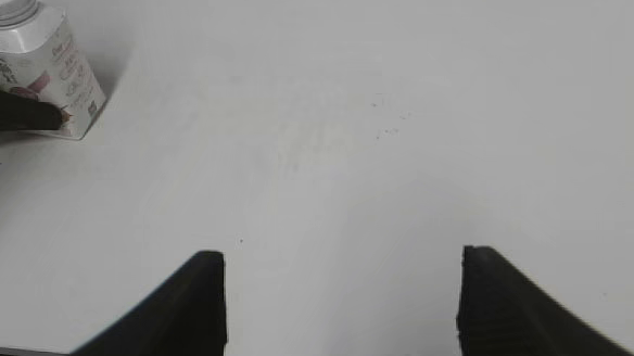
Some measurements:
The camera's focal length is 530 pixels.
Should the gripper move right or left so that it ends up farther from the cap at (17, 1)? right
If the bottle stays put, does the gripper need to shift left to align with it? Yep.
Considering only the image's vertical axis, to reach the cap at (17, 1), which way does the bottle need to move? up
